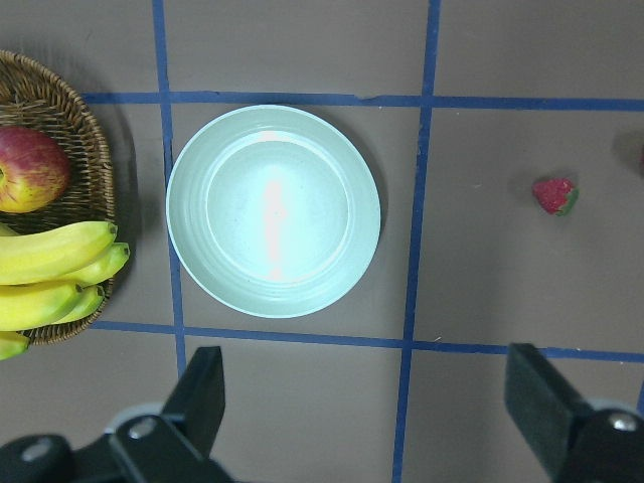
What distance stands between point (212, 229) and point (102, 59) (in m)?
0.184

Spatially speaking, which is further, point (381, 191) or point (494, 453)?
point (494, 453)

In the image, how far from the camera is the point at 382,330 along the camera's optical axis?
1.558ft

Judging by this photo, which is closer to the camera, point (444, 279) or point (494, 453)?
point (444, 279)

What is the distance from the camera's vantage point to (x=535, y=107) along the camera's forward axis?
1.337 feet

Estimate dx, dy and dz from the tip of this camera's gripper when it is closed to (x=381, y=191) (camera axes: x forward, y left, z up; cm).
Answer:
(27.9, -3.7, 8.4)

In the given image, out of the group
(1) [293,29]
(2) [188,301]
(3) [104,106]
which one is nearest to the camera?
(1) [293,29]

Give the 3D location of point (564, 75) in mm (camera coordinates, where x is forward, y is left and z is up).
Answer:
(399, -199, 140)

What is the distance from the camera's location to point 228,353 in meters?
0.497

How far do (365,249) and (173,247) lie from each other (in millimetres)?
193

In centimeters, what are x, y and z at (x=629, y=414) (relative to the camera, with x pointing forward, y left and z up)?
(9.8, -6.3, -3.7)

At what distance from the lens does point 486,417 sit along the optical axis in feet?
1.609

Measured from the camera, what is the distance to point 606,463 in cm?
8.2

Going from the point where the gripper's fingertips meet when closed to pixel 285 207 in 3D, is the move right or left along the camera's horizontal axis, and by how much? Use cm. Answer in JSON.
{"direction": "left", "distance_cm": 5.4}

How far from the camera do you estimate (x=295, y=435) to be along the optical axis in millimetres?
517

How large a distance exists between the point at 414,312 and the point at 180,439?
386mm

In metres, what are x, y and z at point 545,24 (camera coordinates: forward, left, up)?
(0.391, -0.180, 0.180)

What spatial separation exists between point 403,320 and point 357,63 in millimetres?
246

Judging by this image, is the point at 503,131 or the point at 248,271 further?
the point at 248,271

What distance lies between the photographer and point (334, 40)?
40.8cm

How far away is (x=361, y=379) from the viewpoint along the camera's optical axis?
49.2 centimetres

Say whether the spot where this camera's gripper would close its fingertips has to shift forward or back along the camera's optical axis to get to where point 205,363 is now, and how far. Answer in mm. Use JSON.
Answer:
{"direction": "back", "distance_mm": 29}

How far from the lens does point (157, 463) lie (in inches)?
3.34

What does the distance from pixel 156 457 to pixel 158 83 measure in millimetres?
409

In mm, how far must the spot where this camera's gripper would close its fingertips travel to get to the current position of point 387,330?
323

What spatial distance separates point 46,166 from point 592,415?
442 mm

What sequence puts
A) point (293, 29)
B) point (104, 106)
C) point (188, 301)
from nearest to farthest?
point (293, 29) → point (104, 106) → point (188, 301)
